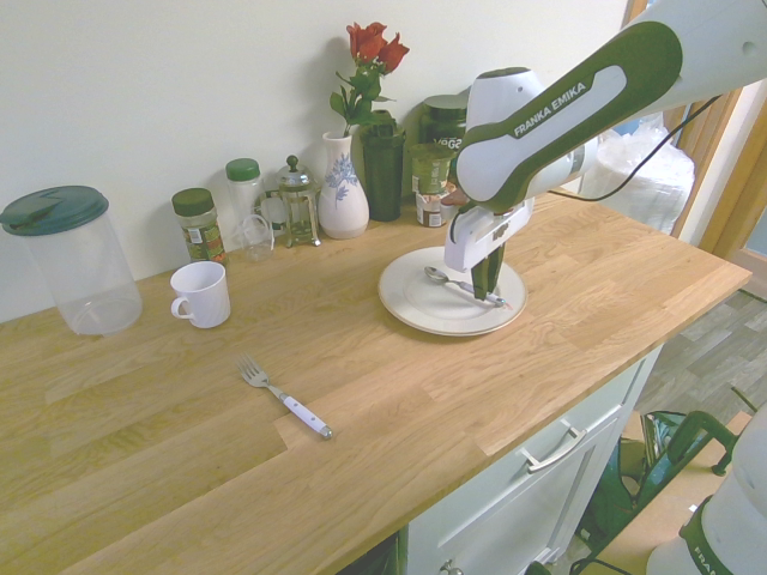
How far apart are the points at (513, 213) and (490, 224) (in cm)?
6.3
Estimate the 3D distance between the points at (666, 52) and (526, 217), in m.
0.413
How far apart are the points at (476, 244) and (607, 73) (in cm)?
31.1
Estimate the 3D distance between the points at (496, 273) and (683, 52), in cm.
45.0
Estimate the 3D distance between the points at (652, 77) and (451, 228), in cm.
30.8
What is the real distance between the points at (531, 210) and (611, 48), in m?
0.391
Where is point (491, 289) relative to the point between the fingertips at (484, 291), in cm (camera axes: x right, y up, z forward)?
1.1, 0.4, -0.4
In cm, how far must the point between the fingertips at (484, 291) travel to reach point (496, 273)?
3.9
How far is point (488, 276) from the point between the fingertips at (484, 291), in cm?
4.7
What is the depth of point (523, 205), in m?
0.747
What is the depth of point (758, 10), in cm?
32.8
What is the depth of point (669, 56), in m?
0.360
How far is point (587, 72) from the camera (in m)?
0.403
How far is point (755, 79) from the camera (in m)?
0.375
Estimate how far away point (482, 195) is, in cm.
52.8
